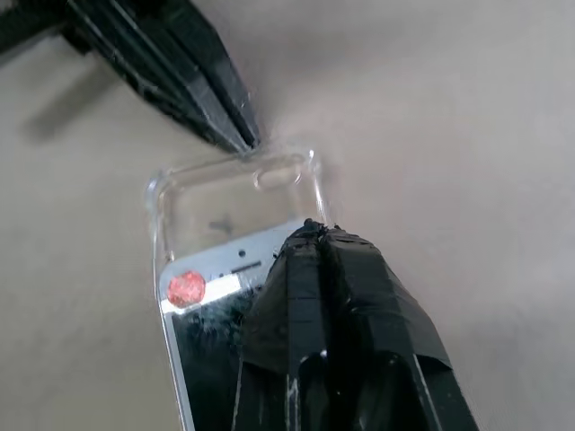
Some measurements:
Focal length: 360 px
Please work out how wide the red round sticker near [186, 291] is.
about 1.1cm

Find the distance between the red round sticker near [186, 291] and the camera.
about 10.1cm

